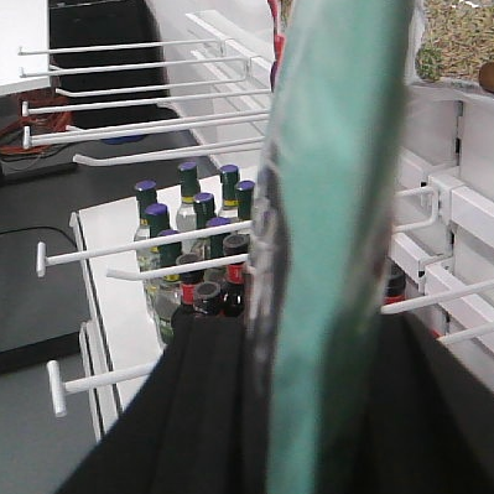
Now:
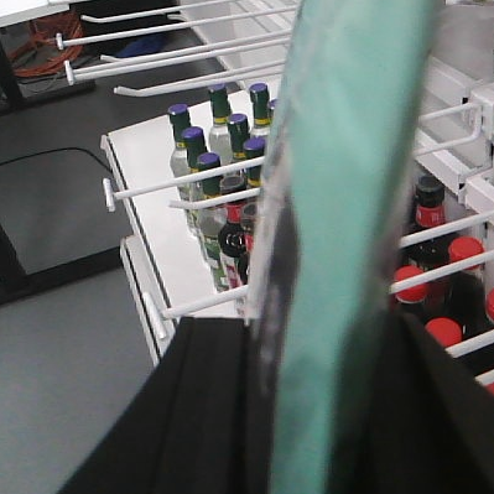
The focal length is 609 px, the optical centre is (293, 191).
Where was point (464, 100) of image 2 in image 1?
[423, 184]
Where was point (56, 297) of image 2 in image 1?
[6, 382]
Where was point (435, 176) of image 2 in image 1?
[395, 262]
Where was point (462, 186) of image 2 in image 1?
[422, 274]
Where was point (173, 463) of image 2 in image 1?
on the gripper
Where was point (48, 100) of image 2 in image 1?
[28, 179]
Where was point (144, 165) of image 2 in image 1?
[110, 244]
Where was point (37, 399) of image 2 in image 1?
out of view
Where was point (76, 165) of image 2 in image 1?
[47, 244]
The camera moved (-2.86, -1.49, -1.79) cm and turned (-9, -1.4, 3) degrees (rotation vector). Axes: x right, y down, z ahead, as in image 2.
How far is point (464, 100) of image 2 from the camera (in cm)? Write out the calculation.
Match in image 1: (423, 184)
Lens distortion: small
With the camera's turn undone = (423, 184) rotated by (9, 1.4, -3) degrees = (438, 80)
Disparity in x = 438 - 464 = -26 px
Pixels from centre = 438 - 293 = 145 px
Depth = (focal length * move right - pixels from centre * move ahead) / disparity = (609 * (-2.86) - 145 * (-1.79)) / (-26) = (-1741.74 - (-259.55)) / (-26) = -1482.19 / (-26) = 57.0 cm
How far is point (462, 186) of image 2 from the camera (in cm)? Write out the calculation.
Match in image 1: (422, 274)
Lens distortion: small
With the camera's turn undone = (422, 274) rotated by (9, 1.4, -3) degrees = (438, 171)
Disparity in x = 438 - 462 = -24 px
Pixels from centre = 438 - 293 = 145 px
Depth = (focal length * move right - pixels from centre * move ahead) / disparity = (609 * (-2.86) - 145 * (-1.79)) / (-24) = (-1741.74 - (-259.55)) / (-24) = -1482.19 / (-24) = 61.8 cm
